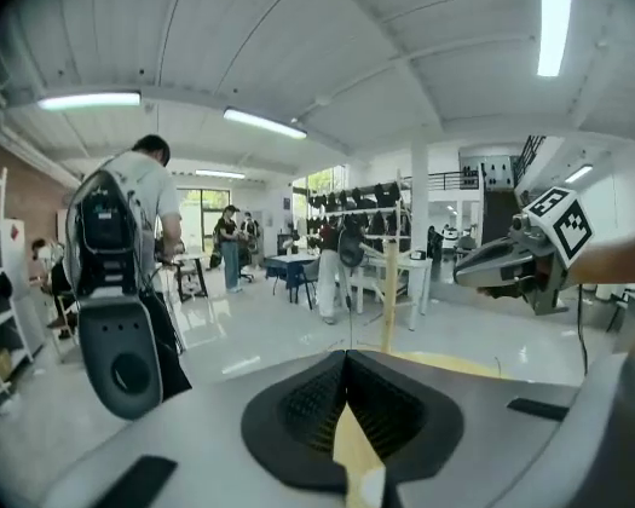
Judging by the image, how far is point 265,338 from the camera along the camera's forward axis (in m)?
1.887

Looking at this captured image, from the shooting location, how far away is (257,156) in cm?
389.9

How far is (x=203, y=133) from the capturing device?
2710 millimetres

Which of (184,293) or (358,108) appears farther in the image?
(184,293)

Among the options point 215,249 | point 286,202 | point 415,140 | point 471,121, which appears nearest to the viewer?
point 471,121

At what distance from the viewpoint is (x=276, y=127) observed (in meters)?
2.247

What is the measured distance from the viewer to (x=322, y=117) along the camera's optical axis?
2.559m

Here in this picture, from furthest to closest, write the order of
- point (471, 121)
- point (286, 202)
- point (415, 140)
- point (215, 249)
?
point (286, 202), point (215, 249), point (415, 140), point (471, 121)

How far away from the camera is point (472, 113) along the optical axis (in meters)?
1.714

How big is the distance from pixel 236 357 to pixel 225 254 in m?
2.152

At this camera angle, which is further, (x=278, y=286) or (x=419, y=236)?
(x=278, y=286)

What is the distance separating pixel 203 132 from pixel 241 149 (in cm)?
92.0

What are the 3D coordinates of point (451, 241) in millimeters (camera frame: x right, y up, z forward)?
(5570, 595, 6438)

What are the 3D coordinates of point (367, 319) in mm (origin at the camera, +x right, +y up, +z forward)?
(632, -856, 2209)

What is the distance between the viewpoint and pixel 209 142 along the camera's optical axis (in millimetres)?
3033

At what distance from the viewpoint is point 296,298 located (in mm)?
2861

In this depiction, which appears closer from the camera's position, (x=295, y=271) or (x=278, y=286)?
(x=295, y=271)

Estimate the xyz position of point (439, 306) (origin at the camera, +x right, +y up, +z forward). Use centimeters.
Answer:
(185.3, -80.0, 235.1)

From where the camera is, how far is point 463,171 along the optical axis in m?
6.865

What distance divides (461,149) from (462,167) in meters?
1.011

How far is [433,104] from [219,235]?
393.0 centimetres

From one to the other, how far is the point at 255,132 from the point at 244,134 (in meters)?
0.222

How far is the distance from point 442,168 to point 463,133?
6.602m
